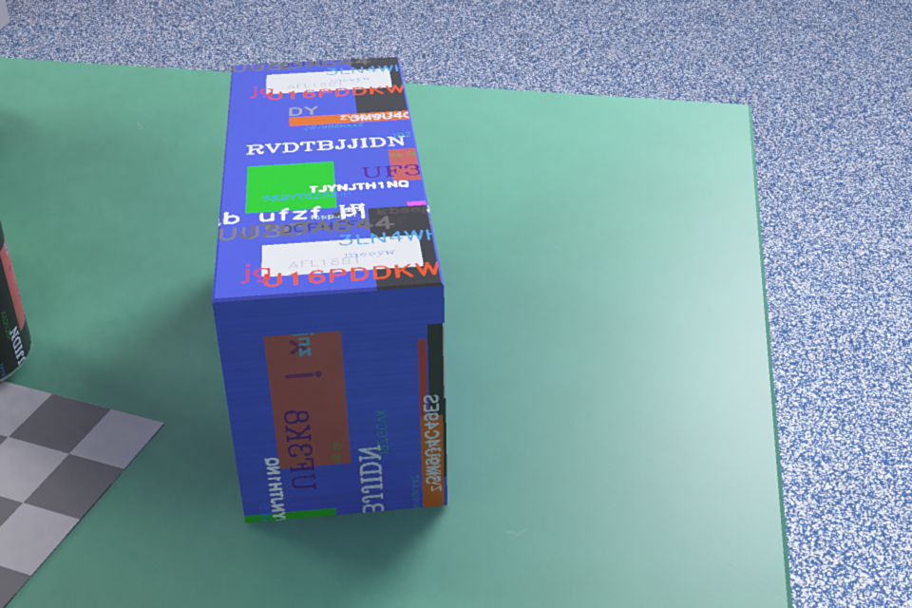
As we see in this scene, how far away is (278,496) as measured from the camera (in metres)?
0.397

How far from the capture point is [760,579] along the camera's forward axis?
0.381m

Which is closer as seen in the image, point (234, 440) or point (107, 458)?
point (234, 440)

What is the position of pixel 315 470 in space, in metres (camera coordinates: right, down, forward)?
(-0.046, 0.055, 0.392)

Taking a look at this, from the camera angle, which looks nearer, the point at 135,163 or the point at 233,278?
the point at 233,278

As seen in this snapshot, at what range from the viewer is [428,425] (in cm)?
38.7

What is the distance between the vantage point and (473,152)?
0.619 m

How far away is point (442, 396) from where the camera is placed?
0.381 metres

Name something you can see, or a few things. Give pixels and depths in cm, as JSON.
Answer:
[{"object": "box", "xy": [329, 294], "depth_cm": 35.4}]

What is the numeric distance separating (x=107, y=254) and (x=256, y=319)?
0.212 meters

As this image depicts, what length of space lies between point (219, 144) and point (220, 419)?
8.80 inches

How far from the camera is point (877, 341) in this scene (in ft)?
5.158

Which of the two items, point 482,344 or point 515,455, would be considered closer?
point 515,455

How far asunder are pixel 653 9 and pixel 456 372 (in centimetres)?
220.0

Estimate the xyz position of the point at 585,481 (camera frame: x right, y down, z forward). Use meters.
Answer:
(0.045, 0.062, 0.419)

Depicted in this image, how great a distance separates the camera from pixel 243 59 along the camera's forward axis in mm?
2334

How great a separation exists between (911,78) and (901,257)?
65.0 cm

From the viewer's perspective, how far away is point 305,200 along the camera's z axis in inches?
15.62
